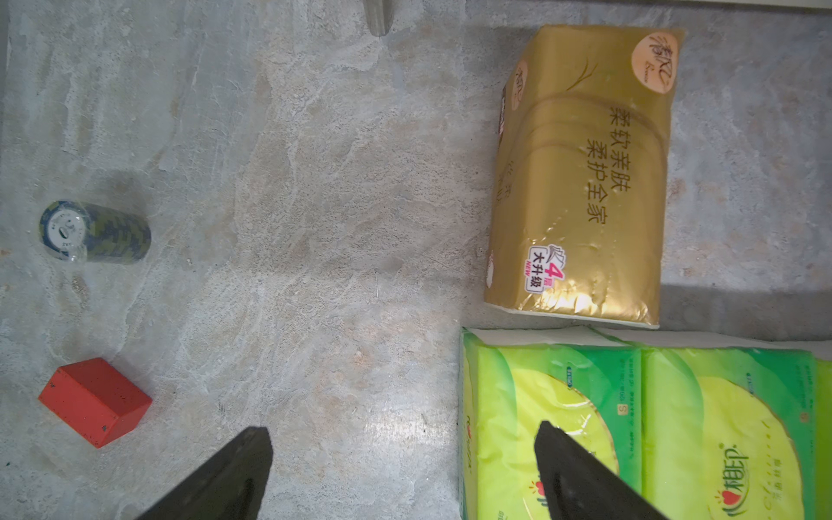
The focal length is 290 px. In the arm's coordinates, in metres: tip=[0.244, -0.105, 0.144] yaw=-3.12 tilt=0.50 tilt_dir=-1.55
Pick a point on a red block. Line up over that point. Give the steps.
Red block: pixel (94, 401)
Where the gripper would land: (406, 343)
Gap right in the image ~ -0.224 m
Gap up in the image ~ -0.032 m
Image right, in the arm's axes = (cos(yaw), sin(yaw)) = (cos(-3.12), sin(-3.12)) = (-1.000, -0.022)
Image up, in the arm's axes = (-sin(yaw), cos(yaw)) = (0.022, -1.000)
Move = gap right * image right + gap up * image up = -0.224 * (-1.000, -0.022) + (-0.032) * (0.022, -1.000) = (0.223, 0.037) m
Goal = tip + move = (0.244, -0.105) + (0.223, 0.037) = (0.467, -0.068) m
Distance to move = sqrt(0.223**2 + 0.037**2) = 0.226 m
Lined up to begin with (within 0.02 m)? 0.226 >= 0.02, so no
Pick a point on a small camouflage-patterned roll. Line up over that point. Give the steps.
Small camouflage-patterned roll: pixel (96, 232)
Where the gripper would land: (406, 343)
Gap right in the image ~ -0.209 m
Gap up in the image ~ 0.080 m
Image right, in the arm's axes = (cos(yaw), sin(yaw)) = (cos(-3.12), sin(-3.12)) = (-1.000, -0.022)
Image up, in the arm's axes = (-sin(yaw), cos(yaw)) = (0.022, -1.000)
Move = gap right * image right + gap up * image up = -0.209 * (-1.000, -0.022) + 0.080 * (0.022, -1.000) = (0.211, -0.075) m
Goal = tip + move = (0.244, -0.105) + (0.211, -0.075) = (0.455, -0.180) m
Distance to move = sqrt(0.211**2 + (-0.075)**2) = 0.224 m
Lined up to begin with (within 0.02 m)? 0.224 >= 0.02, so no
